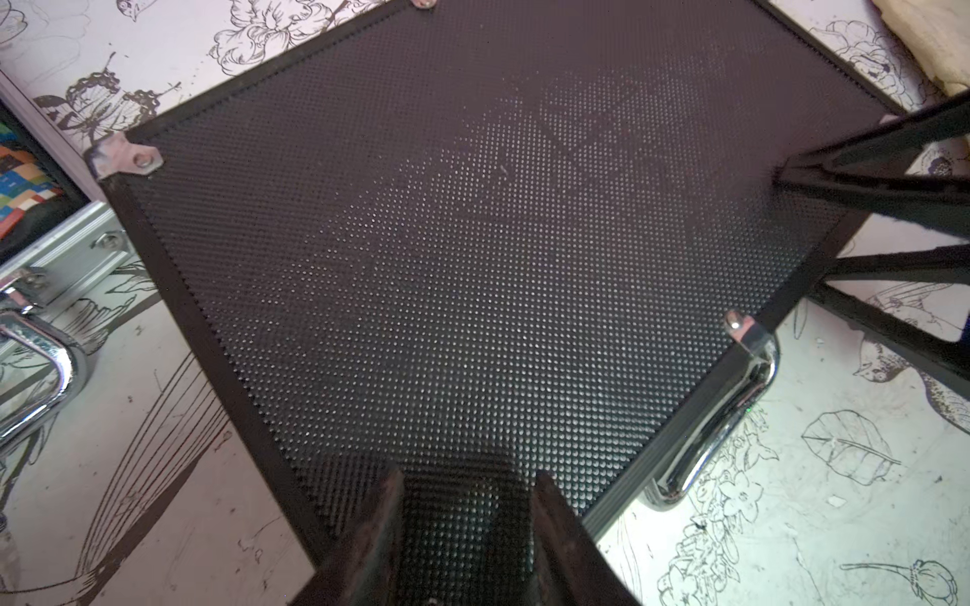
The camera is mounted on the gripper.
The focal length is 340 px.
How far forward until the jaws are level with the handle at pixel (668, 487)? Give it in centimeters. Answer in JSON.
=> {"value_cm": 3.9}
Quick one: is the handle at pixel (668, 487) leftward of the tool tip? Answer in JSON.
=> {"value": false}
